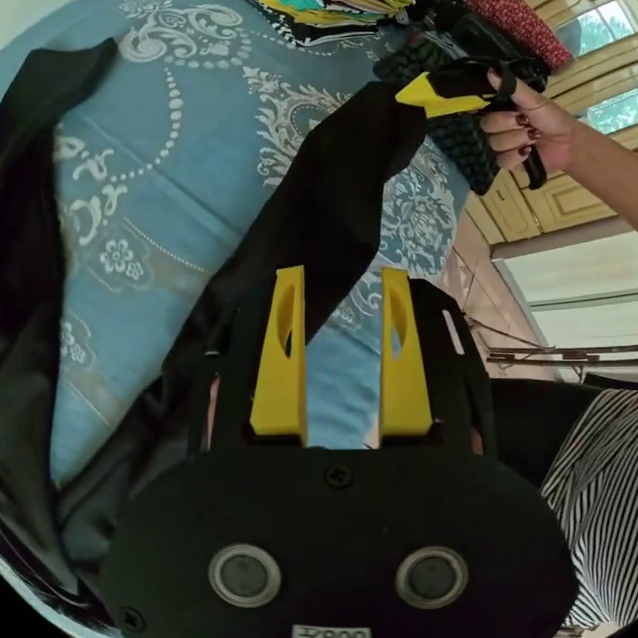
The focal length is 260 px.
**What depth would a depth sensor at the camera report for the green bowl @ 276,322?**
I'd need a view that shows the green bowl, and this one doesn't.

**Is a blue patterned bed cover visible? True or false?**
True

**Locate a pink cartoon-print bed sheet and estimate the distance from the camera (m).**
I can't see the pink cartoon-print bed sheet here.

